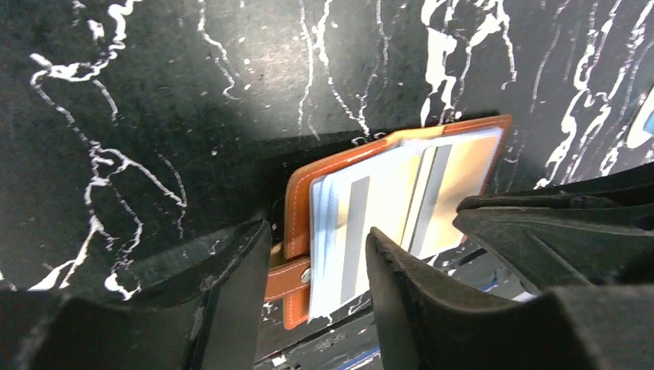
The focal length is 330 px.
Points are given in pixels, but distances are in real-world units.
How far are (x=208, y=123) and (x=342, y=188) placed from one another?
6.2 centimetres

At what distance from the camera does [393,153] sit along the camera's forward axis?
165mm

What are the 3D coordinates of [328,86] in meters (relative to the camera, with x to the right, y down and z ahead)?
(0.003, -0.043, 0.142)

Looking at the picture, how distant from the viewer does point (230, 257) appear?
0.326 feet

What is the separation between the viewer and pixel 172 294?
6.8 centimetres

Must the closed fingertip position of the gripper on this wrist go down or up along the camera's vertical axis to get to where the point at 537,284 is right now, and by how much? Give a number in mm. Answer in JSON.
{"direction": "down", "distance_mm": 34}

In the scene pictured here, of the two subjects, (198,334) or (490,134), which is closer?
(198,334)

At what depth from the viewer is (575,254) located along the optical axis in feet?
0.528

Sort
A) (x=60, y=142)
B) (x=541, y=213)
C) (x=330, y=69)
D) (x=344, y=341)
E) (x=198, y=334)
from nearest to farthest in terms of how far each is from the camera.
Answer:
(x=198, y=334) → (x=60, y=142) → (x=330, y=69) → (x=541, y=213) → (x=344, y=341)

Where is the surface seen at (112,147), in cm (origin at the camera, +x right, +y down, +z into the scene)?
(-7.3, -1.4, 11.5)

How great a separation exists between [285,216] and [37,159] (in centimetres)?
9.2

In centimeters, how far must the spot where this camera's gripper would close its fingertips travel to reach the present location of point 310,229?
0.5

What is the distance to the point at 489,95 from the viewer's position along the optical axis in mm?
193

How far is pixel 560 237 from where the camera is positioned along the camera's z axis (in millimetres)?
162

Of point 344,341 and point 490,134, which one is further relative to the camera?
point 344,341

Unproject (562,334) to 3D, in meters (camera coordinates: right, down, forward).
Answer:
(0.024, 0.014, 0.032)

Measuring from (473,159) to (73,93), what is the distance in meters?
0.197

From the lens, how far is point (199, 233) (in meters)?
0.151

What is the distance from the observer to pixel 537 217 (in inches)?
6.37

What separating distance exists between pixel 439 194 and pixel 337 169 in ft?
0.277

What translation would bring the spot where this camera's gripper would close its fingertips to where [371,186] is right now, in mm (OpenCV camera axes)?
(26, -19, 11)

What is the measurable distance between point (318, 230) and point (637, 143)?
0.372m

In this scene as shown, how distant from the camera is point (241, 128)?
134 mm

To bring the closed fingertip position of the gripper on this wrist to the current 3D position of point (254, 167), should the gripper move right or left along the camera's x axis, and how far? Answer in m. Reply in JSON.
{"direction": "left", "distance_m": 0.027}

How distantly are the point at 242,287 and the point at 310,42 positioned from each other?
93mm

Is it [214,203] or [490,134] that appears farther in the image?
[490,134]

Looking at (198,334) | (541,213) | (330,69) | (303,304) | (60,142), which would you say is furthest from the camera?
(303,304)
